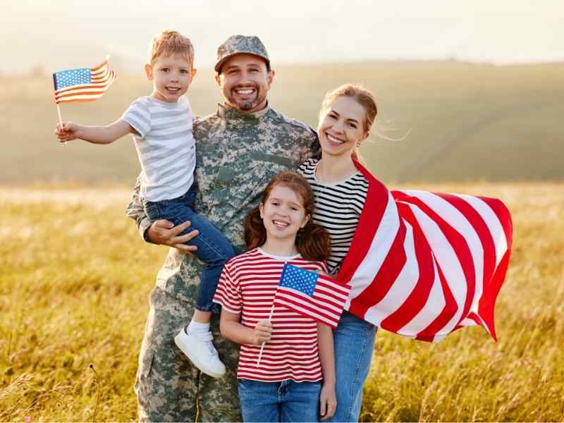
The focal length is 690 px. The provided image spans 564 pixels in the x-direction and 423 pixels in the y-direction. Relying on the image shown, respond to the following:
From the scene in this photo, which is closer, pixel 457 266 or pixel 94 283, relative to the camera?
pixel 457 266

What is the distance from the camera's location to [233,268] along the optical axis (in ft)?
12.9

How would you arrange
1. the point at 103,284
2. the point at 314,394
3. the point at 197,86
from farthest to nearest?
the point at 197,86, the point at 103,284, the point at 314,394

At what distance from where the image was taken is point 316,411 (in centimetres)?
386

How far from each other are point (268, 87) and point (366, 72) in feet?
139

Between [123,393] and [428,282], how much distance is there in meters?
2.60

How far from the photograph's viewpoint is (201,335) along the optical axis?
13.8 ft

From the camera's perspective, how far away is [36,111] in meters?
44.1

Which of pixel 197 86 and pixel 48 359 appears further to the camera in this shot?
pixel 197 86

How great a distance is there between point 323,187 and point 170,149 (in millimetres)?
993

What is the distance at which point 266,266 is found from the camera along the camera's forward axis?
388cm

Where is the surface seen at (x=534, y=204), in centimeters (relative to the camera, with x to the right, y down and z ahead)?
(616, -18, 1688)

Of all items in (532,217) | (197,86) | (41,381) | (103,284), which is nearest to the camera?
(41,381)

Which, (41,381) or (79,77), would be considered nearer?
(79,77)

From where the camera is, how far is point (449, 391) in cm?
546

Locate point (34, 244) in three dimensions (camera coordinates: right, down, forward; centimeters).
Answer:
(-384, 52, 1077)

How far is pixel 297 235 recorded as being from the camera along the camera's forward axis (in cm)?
405

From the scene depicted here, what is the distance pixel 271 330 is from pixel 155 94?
5.37ft

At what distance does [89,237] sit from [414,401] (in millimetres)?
7896

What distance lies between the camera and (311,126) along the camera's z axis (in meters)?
4.69

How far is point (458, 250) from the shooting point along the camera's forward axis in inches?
178

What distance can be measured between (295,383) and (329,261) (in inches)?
29.2

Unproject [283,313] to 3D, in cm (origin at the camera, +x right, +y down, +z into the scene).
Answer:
(1, 56, 382)
